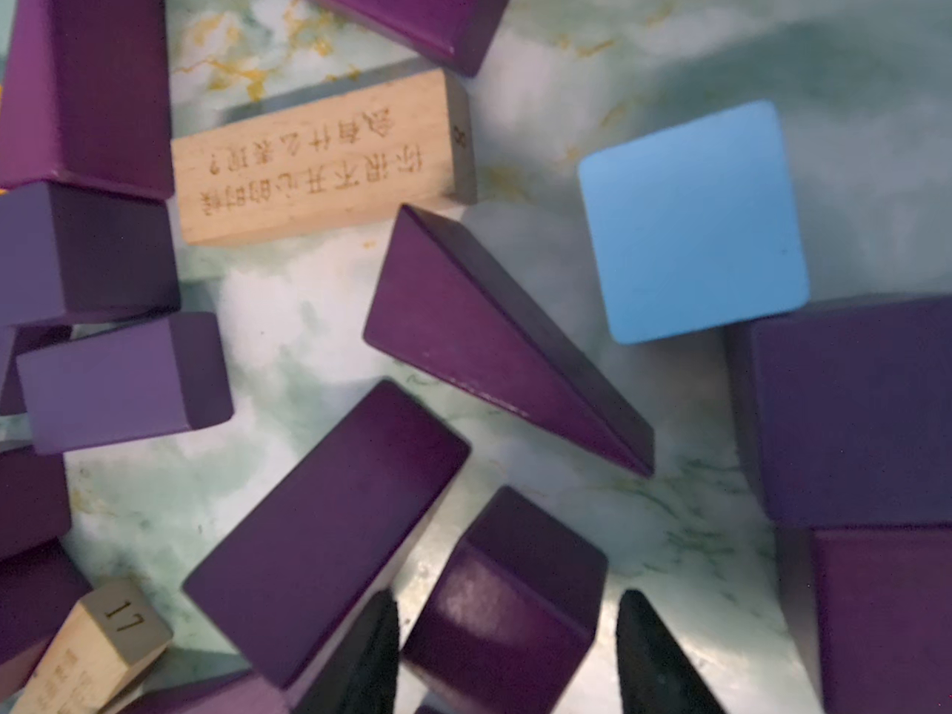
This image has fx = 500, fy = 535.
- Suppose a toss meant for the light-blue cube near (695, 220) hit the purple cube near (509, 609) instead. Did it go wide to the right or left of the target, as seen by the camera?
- Left
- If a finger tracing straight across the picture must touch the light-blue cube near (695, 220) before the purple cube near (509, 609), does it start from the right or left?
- Right
